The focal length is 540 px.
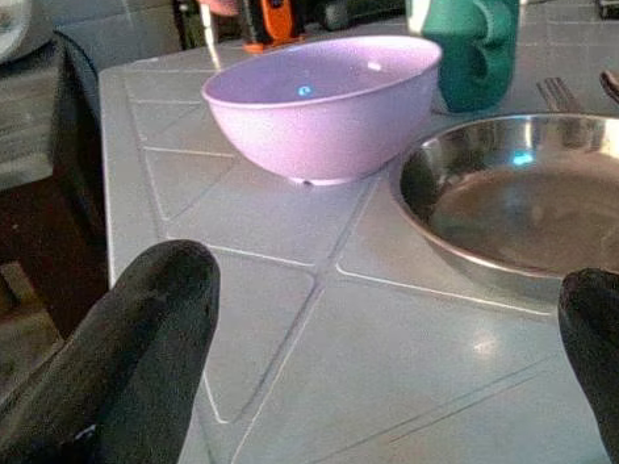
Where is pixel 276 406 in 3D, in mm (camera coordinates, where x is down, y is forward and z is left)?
(59, 179, 11)

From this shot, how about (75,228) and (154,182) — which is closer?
(154,182)

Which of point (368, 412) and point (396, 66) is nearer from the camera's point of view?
point (368, 412)

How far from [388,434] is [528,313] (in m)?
0.075

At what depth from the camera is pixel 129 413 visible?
0.211 feet

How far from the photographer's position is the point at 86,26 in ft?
3.296

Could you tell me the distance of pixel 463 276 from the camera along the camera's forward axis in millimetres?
222

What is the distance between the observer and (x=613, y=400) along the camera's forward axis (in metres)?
0.078

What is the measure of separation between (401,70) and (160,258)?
0.299 meters

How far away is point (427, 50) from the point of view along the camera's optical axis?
32.9 cm

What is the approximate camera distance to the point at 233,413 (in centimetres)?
18.0

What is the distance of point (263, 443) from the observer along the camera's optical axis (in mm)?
167

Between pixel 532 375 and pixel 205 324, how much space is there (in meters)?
0.124

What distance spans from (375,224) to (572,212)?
0.096 meters

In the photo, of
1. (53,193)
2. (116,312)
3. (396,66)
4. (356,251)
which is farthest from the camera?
(53,193)

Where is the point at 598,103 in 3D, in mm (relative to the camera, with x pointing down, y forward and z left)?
(-89, 357, -200)

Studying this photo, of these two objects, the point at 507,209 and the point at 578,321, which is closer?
the point at 578,321

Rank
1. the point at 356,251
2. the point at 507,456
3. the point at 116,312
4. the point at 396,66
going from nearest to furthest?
1. the point at 116,312
2. the point at 507,456
3. the point at 356,251
4. the point at 396,66

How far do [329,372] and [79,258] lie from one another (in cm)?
39.7

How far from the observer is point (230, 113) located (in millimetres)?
293

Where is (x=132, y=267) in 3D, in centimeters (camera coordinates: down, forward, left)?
(0.6, 8.6, 2.8)

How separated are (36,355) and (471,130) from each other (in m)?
0.890

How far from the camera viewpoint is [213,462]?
0.539 feet
